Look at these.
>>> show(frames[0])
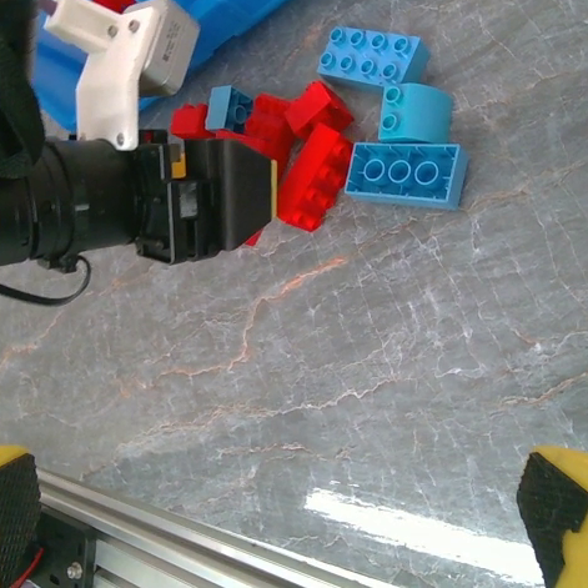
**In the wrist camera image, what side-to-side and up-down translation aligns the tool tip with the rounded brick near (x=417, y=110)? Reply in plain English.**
Shift it 7.9 cm right and 4.1 cm up.

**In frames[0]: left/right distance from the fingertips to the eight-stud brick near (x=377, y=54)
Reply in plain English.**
It's 6.2 cm right.

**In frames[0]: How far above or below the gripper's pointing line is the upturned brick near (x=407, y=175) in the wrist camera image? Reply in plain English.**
Offset is 0.8 cm up.

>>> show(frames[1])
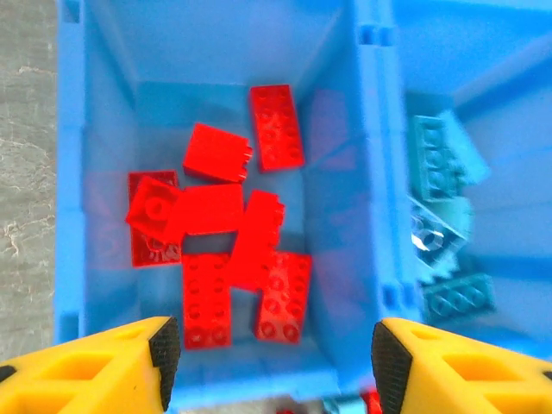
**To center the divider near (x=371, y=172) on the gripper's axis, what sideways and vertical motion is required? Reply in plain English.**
4.7 cm right and 1.4 cm up to line up with the divider near (x=371, y=172).

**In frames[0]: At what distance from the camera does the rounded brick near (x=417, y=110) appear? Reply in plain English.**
Maybe 27.3 cm.

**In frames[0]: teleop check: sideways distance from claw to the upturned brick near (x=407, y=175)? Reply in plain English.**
Just about 7.3 cm right.

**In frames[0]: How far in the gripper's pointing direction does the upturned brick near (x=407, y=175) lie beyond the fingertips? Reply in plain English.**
About 20.3 cm along the axis.

